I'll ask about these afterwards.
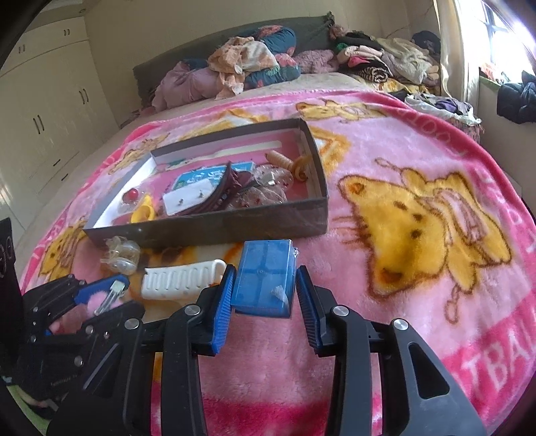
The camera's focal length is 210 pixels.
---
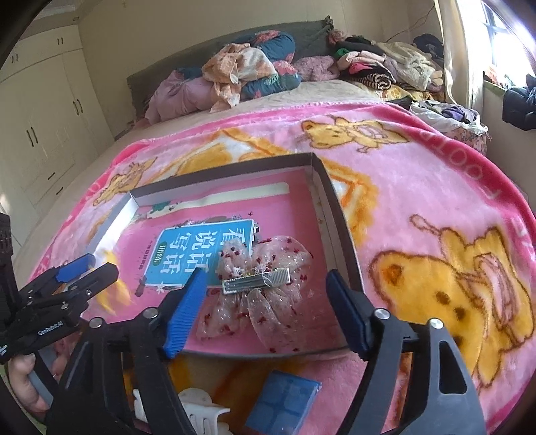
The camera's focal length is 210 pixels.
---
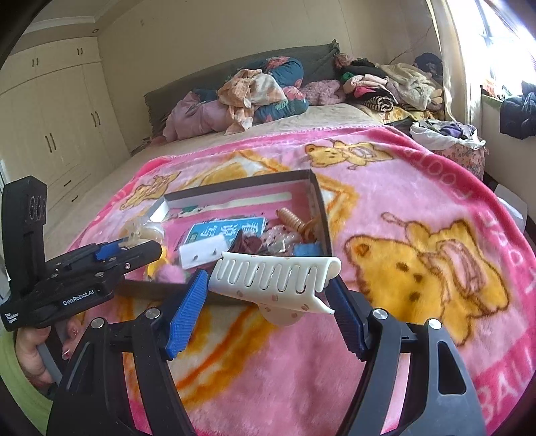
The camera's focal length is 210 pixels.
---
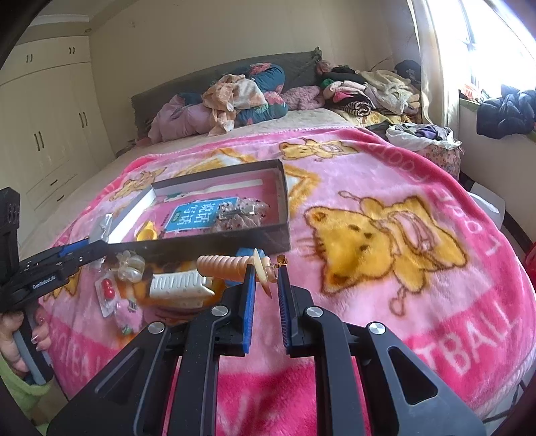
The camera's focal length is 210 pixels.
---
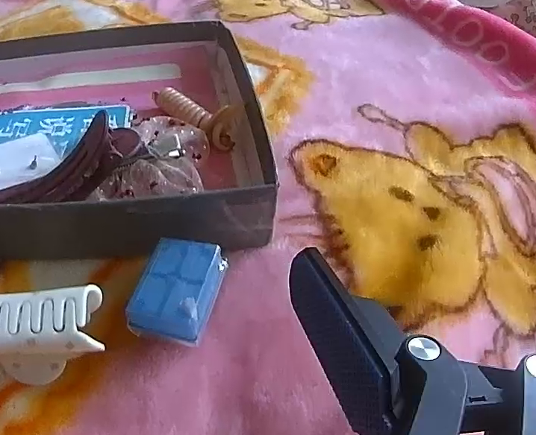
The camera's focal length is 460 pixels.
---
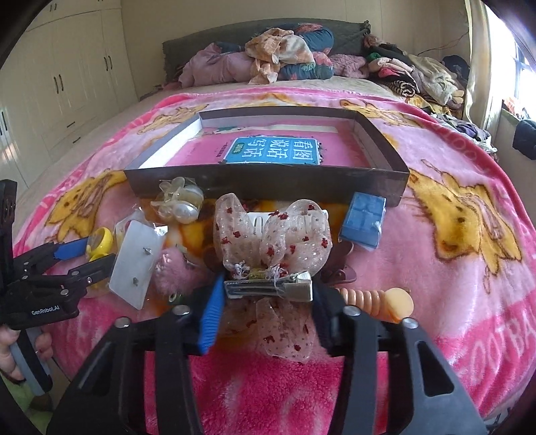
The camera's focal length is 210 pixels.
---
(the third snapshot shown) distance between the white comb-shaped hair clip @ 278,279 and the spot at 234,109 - 1.225 metres.
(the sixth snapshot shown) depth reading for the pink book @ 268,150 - 0.263 metres.
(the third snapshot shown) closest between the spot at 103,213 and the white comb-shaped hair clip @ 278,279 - The white comb-shaped hair clip @ 278,279.
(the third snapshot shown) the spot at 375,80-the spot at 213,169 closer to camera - The spot at 213,169.
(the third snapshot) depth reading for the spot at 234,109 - 1.093 metres.
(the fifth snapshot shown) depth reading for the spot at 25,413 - 0.166 metres.
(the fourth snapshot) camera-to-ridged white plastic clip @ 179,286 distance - 0.186 metres.
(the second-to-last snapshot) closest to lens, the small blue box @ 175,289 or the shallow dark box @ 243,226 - The small blue box.
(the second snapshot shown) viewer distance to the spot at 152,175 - 0.413 metres.
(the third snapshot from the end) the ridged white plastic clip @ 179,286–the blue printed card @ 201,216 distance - 0.158 metres.
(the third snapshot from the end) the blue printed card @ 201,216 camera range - 0.325 metres.
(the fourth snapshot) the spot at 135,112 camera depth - 1.847 metres.
